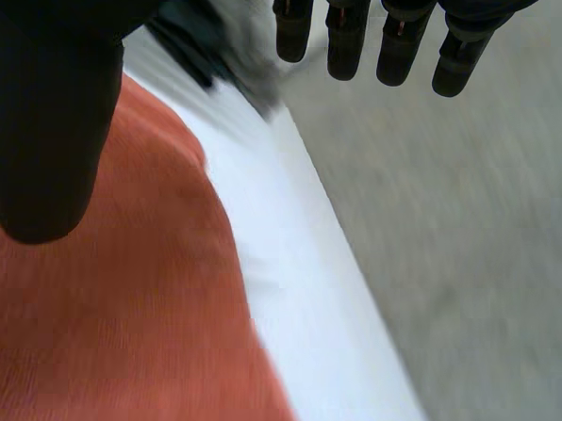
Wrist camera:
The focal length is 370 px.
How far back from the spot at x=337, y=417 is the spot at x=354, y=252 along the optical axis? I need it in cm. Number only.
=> 34.7
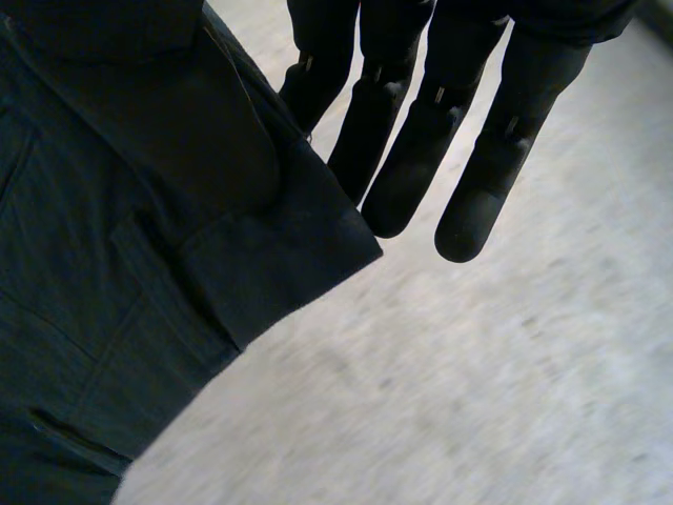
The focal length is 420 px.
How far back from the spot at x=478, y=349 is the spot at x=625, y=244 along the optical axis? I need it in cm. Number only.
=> 16.0
